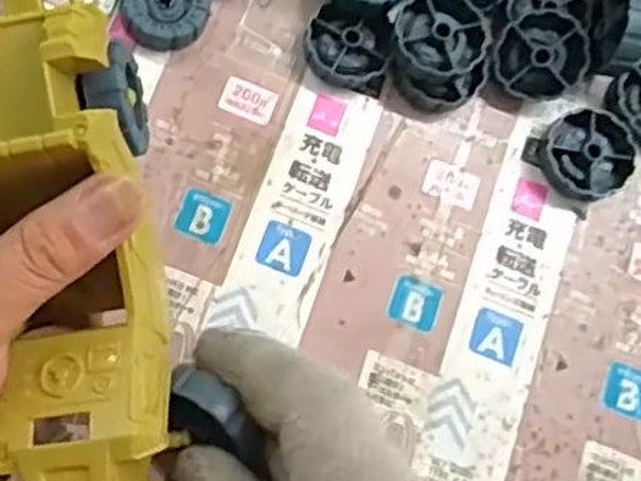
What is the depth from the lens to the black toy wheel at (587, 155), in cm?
36.3
